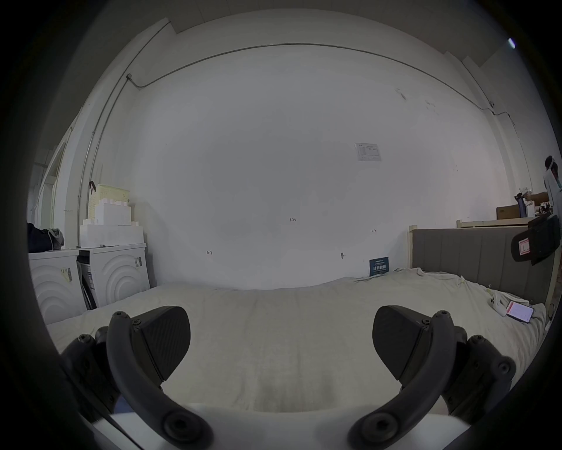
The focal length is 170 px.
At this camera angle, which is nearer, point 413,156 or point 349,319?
point 349,319

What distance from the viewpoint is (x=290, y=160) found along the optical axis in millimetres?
1178

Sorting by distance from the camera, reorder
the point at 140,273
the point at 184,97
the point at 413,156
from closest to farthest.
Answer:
the point at 140,273
the point at 413,156
the point at 184,97

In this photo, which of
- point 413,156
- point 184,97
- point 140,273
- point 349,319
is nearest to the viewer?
point 349,319

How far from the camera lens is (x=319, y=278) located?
1.14m

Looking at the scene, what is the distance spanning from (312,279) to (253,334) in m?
0.70

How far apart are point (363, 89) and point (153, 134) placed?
222.0cm

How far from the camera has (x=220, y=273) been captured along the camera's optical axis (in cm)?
116.6

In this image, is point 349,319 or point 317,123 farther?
point 317,123

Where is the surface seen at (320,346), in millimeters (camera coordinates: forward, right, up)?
(431, 124, -387)

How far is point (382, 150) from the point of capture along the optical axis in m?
1.16

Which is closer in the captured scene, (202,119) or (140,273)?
(140,273)

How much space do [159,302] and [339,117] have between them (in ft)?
6.18

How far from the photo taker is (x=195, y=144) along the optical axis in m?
1.21

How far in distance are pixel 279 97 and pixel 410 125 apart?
1.34 metres

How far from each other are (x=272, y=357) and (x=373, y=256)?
1047 millimetres

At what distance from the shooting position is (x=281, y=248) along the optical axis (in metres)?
1.16

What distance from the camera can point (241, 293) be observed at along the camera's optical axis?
993mm

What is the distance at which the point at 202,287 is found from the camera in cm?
107.8

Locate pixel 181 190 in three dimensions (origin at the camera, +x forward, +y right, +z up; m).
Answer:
(1.206, -0.833, 0.292)

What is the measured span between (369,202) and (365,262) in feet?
1.51

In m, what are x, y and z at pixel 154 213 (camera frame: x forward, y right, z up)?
(1.213, -1.140, 0.107)

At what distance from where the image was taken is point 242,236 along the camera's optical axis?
3.844 ft
